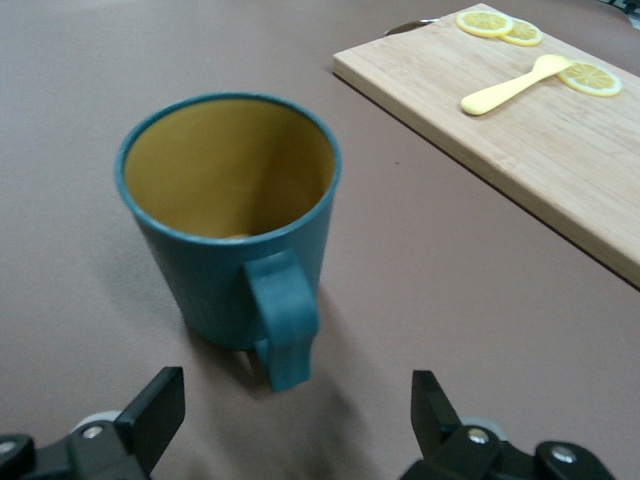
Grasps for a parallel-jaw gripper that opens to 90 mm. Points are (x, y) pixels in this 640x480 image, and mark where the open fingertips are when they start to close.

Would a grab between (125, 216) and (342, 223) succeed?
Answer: Yes

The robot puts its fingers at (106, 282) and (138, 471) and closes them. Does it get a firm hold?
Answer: No

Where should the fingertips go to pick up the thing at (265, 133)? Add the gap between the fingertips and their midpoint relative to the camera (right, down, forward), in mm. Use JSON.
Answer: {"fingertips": [[126, 217], [342, 216]], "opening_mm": 90, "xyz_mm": [-36, -11, 163]}

